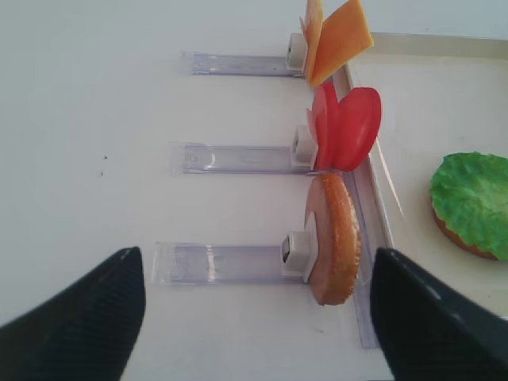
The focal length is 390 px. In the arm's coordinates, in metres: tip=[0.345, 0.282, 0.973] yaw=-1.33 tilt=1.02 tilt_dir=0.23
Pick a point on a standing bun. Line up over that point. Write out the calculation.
Standing bun: pixel (333, 238)
Going straight down, the gripper lands at: (248, 380)
Error right in the picture: about 0.052 m
Error up in the picture: about 0.066 m
Picture right, in the arm's axes = (cos(yaw), sin(yaw)) = (cos(-1.33), sin(-1.33)) = (0.238, -0.971)
Picture up, in the arm's axes = (-sin(yaw), cos(yaw)) = (0.971, 0.238)
Move = error right * picture right + error up * picture up = 0.052 * (0.238, -0.971) + 0.066 * (0.971, 0.238) = (0.076, -0.035) m
Goal = tip + move = (0.345, 0.282) + (0.076, -0.035) = (0.421, 0.247) m
Distance to move = sqrt(0.076^2 + (-0.035)^2) = 0.084 m
Lined up before the move (within 0.02 m)? 0.084 >= 0.02, so no
